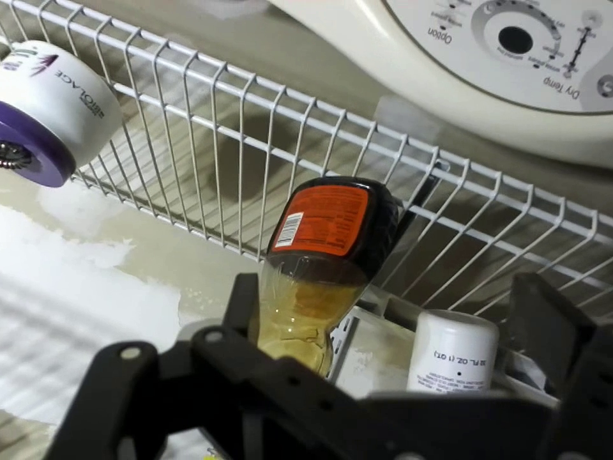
Which has the larger distance to the camera, the bottle at (320, 224) or pixel (534, 41)?
Options: pixel (534, 41) | the bottle at (320, 224)
-> pixel (534, 41)
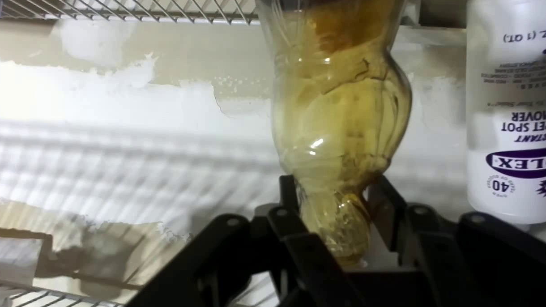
Which has the larger distance to the camera, the white bottle at (510, 103) or pixel (126, 211)?
Options: the white bottle at (510, 103) | pixel (126, 211)
-> pixel (126, 211)
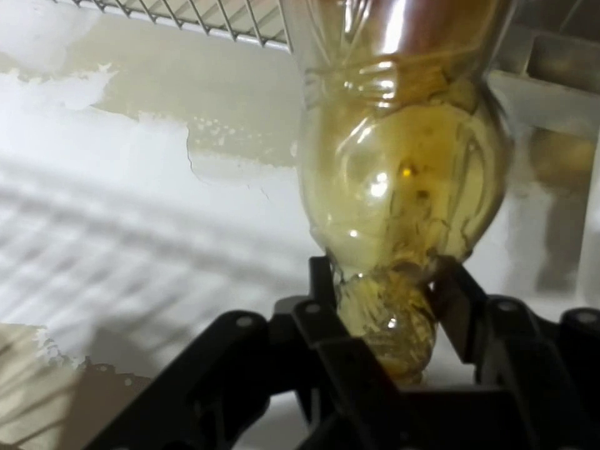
Which has the larger distance to the camera, pixel (120, 194) or the bottle at (403, 169)?
Options: pixel (120, 194) | the bottle at (403, 169)
-> pixel (120, 194)
